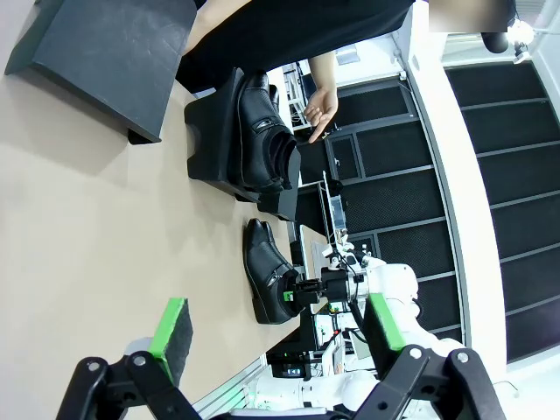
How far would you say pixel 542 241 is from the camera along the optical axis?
12.016ft

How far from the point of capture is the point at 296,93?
3.642 metres

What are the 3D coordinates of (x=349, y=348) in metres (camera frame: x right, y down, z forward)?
(0.706, 1.353, 2.967)

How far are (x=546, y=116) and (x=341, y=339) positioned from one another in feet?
15.498

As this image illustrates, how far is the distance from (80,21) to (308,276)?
1.909 metres

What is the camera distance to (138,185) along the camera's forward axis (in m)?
0.426

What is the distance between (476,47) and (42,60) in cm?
569.5

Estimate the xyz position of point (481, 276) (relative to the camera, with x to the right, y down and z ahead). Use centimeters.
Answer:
(294.6, 90.6, 392.4)

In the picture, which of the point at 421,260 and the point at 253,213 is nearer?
the point at 253,213

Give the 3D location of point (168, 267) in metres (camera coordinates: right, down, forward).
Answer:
(-0.171, 0.081, 0.463)

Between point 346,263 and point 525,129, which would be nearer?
point 346,263

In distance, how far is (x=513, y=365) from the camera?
3631 millimetres

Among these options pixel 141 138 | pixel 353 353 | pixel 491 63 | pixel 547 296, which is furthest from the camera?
pixel 491 63

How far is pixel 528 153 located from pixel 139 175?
5324 mm

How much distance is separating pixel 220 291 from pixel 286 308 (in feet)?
0.677

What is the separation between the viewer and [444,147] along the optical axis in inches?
164.19

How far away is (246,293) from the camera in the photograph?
0.732 metres

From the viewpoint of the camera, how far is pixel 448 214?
4.290 metres

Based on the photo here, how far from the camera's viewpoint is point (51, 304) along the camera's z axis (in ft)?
0.808

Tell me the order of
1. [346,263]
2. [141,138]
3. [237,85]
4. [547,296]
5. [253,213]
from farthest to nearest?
[547,296]
[253,213]
[346,263]
[237,85]
[141,138]

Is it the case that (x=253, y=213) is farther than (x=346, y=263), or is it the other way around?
(x=253, y=213)

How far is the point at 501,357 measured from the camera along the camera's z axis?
3.701 m

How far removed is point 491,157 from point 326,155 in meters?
2.647
